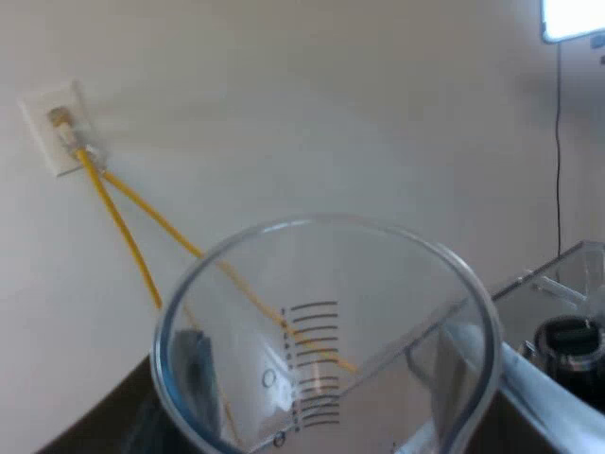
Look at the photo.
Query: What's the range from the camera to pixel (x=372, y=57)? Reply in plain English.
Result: In this image, the depth of pixel (x=372, y=57) is roughly 1.014 m.
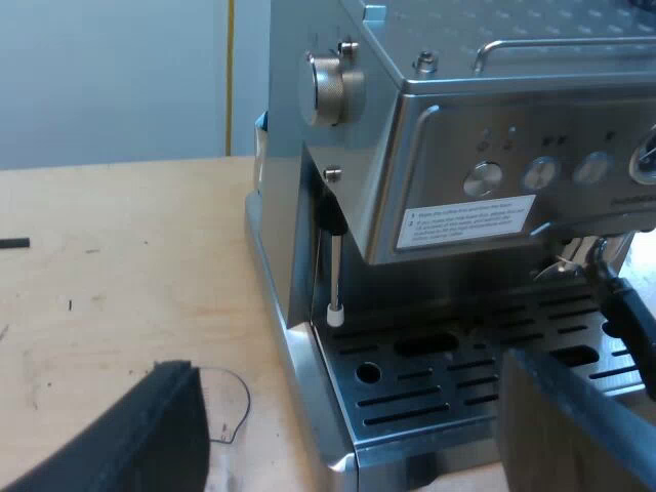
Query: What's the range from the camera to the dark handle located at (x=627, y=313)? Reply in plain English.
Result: In this image, the depth of the dark handle located at (x=627, y=313) is roughly 0.400 m.
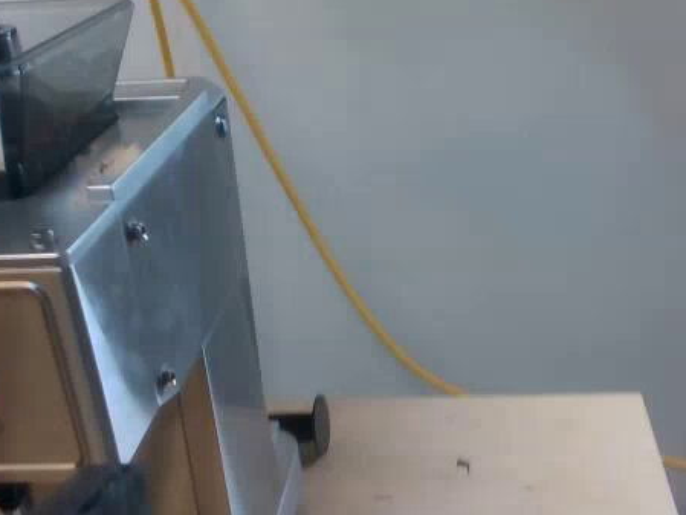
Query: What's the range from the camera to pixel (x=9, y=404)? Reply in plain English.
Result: In this image, the depth of pixel (x=9, y=404) is roughly 0.374 m.
